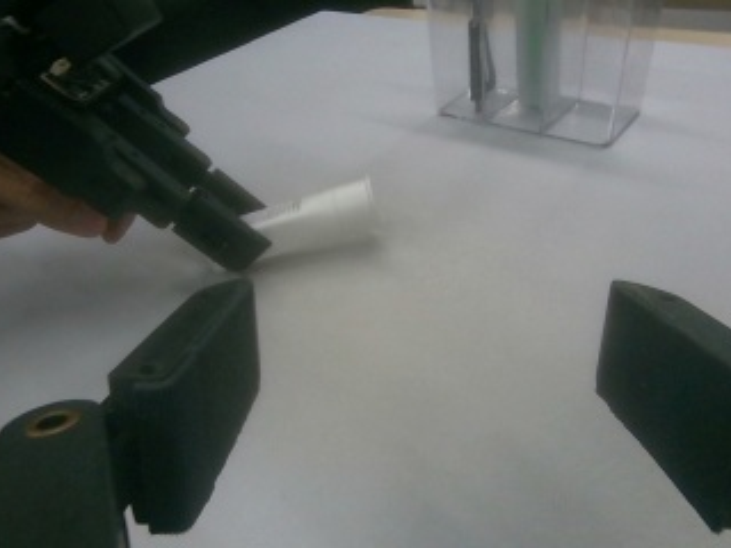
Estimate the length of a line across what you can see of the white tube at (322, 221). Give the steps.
Actual size ≈ 5.4 cm
Opposite edges: (267, 238), (374, 206)
Size in pixels = √((374 - 267)² + (238 - 206)²) = 112 px
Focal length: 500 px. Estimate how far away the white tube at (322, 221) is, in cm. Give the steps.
Distance from the camera = focal length · actual size / size in pixels = 500 · 5.4 / 112 = 24.1 cm
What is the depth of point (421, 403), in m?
0.19
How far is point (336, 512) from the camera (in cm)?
16.0
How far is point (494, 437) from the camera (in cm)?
17.1
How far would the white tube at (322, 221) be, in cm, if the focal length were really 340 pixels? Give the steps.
Distance from the camera = focal length · actual size / size in pixels = 340 · 5.4 / 112 = 16.4 cm
